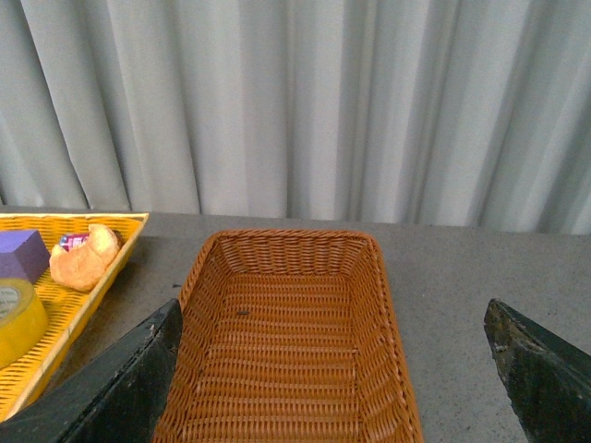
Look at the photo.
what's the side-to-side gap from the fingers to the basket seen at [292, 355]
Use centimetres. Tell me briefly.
Probably 1.3 centimetres to the left.

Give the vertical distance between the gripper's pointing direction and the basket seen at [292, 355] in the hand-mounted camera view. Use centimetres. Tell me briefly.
About 26.6 centimetres down.

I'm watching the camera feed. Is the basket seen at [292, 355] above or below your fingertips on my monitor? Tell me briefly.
The basket seen at [292, 355] appears below the fingertips in the image.

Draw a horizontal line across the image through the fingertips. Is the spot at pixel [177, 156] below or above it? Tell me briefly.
In the image, the spot at pixel [177, 156] is above the fingertips.

